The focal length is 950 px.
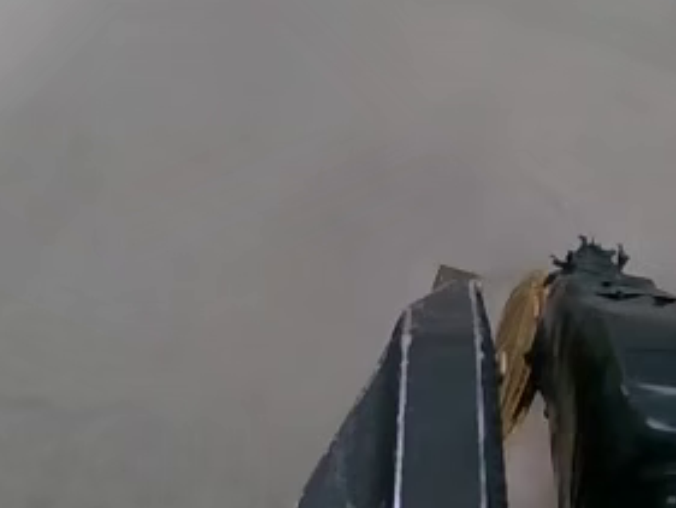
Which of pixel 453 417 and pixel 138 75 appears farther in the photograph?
pixel 138 75

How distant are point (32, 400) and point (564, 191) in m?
0.081

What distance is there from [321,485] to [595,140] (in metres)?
0.089

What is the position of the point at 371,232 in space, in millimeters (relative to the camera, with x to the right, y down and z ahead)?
(5, -3, 139)

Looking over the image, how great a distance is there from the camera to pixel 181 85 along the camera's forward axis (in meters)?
0.154

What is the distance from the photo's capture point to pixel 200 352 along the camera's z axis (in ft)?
0.444

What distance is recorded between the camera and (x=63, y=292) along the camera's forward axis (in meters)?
0.142

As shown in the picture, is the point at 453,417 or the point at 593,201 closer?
the point at 453,417

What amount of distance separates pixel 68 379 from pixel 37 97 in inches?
1.89

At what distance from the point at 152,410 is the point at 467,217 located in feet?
0.170

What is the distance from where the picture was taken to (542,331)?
0.308 ft

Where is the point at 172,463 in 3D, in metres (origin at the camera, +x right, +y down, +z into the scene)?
(-0.022, 0.028, 0.129)

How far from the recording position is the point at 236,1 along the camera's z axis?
0.160 metres

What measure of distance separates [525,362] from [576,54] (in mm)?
69

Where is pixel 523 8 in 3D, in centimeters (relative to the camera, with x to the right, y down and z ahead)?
(3.0, -4.1, 15.4)

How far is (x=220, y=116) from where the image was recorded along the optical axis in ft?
0.493

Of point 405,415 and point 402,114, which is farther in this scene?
point 402,114

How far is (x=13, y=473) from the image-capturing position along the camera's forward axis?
0.132m

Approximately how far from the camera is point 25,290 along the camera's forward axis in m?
0.143

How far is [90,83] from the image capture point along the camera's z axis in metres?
0.156
